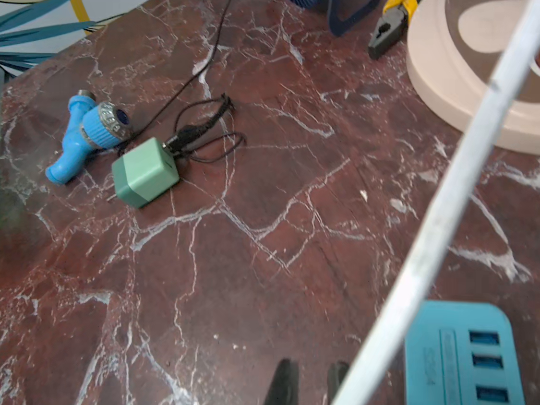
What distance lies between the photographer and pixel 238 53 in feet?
1.227

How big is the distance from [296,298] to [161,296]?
104 mm

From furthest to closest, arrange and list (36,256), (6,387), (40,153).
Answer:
1. (40,153)
2. (36,256)
3. (6,387)

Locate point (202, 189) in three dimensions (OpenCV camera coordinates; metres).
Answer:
(-0.056, -0.011, 0.292)

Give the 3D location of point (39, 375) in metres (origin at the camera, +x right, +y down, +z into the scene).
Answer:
(-0.161, 0.115, 0.258)

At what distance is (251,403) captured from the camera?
0.196 meters

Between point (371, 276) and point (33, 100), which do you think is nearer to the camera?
point (371, 276)

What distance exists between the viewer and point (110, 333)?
0.254 metres

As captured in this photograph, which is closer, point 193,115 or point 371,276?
point 371,276

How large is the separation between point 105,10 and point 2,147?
268mm

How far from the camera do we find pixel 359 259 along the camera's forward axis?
213 mm

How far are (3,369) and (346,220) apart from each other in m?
0.274

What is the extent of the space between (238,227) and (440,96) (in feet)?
0.595

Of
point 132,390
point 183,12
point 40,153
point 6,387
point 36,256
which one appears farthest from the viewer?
point 183,12

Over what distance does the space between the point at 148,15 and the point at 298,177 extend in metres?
0.381

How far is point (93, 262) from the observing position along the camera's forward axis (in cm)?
29.2

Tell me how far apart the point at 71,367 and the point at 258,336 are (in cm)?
13.8

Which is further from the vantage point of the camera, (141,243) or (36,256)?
(36,256)

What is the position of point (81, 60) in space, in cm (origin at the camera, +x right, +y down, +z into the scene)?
(-25.6, -18.4, 48.3)

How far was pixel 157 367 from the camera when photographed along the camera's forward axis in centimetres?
22.8

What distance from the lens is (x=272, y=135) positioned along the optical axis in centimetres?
29.5

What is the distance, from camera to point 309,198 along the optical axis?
0.249 m

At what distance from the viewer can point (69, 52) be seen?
0.509 metres
